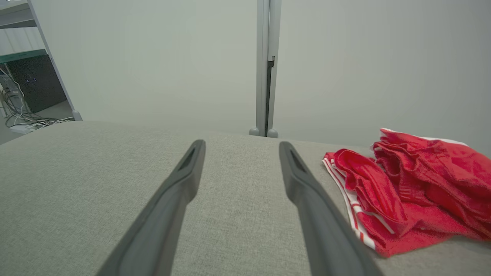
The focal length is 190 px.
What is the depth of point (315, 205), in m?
0.07
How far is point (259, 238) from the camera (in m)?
0.21
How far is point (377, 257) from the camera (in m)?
0.18
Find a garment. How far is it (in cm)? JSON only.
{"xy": [415, 197], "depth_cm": 20.7}
